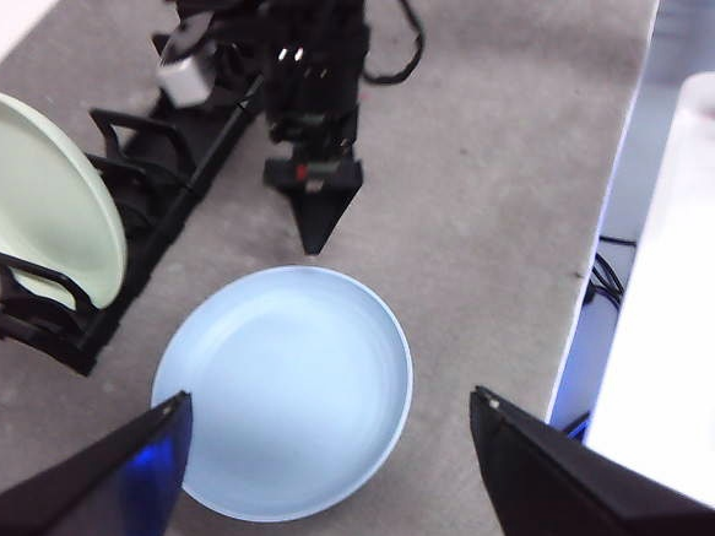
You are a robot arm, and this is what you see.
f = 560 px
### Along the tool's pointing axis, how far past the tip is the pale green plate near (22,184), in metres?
I'd say 0.356 metres.

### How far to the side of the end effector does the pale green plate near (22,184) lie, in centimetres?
It's 25.9 centimetres to the left.

